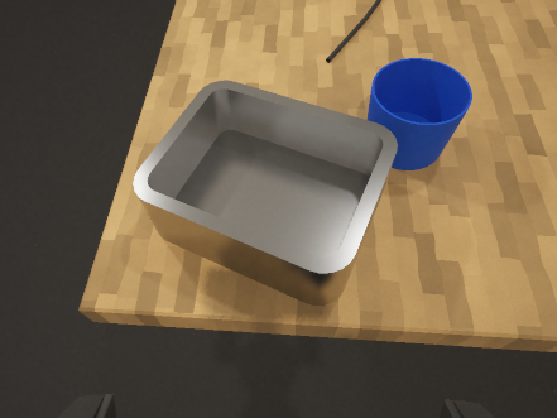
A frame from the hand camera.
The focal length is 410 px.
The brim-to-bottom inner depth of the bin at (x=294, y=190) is 0.044 m.
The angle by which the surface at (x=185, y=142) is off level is 90 degrees.
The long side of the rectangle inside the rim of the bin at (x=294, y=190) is 0.129 m.
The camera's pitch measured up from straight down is 32 degrees.
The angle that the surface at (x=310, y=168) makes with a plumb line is 90 degrees.
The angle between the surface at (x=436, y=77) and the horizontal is 87 degrees.
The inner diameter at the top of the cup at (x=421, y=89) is 0.064 m.
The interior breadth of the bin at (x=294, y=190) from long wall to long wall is 0.099 m.
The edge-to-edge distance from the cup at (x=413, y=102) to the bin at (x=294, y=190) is 0.011 m.
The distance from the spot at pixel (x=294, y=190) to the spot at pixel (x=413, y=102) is 0.127 m.
